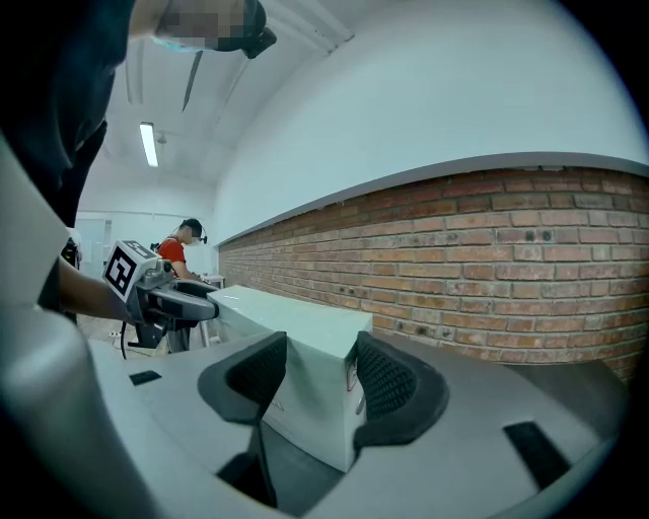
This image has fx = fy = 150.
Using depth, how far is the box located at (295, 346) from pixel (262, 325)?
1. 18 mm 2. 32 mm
2
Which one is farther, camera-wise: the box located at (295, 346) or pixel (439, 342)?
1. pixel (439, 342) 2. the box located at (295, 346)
1
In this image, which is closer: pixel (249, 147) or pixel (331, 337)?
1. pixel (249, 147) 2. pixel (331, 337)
2
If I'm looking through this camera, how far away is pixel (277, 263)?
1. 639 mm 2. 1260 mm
2
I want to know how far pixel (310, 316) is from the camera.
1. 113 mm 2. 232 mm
1
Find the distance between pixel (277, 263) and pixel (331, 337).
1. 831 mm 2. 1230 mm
2
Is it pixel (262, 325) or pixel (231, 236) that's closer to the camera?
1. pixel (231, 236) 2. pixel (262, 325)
2
